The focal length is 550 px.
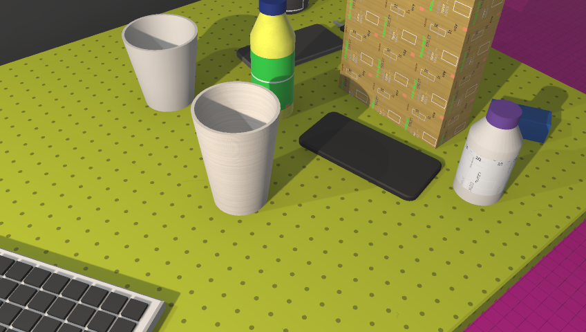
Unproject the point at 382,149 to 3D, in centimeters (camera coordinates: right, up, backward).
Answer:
(10.1, 1.8, -62.0)

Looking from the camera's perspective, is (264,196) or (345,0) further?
(345,0)

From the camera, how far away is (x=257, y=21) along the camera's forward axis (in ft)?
1.965

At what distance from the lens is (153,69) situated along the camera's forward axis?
62.3 centimetres

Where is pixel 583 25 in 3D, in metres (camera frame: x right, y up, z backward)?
(1.131, 0.545, -2.139)

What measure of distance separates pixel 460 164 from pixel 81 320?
0.387 m

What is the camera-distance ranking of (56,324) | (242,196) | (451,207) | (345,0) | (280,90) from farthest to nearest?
(345,0) → (280,90) → (451,207) → (242,196) → (56,324)

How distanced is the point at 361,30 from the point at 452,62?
12.7 centimetres

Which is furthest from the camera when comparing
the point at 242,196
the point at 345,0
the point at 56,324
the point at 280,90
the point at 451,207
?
the point at 345,0

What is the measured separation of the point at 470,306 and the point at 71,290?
344mm

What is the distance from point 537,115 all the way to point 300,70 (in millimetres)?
305

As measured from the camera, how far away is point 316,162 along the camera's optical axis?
61.4cm

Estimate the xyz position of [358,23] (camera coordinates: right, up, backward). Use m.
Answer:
(0.076, 0.166, -0.641)

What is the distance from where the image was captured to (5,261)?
0.485 meters

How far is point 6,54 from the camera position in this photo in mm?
764

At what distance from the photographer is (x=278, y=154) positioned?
622 mm

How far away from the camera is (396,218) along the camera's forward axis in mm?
556

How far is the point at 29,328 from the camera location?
43.7 centimetres

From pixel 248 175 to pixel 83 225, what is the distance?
17.4cm

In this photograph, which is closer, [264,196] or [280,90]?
[264,196]

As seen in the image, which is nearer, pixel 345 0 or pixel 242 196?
pixel 242 196

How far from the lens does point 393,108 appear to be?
65.8 cm

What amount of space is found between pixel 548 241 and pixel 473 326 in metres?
0.689
